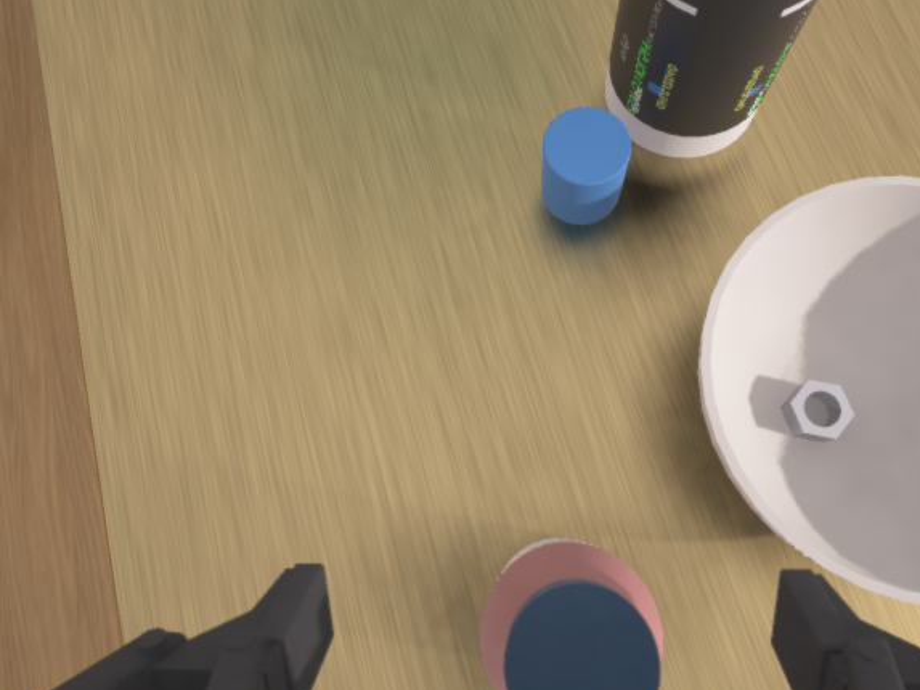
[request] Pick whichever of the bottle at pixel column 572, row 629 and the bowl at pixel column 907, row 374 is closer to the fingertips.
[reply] The bottle
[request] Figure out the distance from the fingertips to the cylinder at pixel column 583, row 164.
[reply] Around 0.160 m
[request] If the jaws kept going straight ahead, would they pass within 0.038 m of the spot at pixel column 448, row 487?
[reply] No
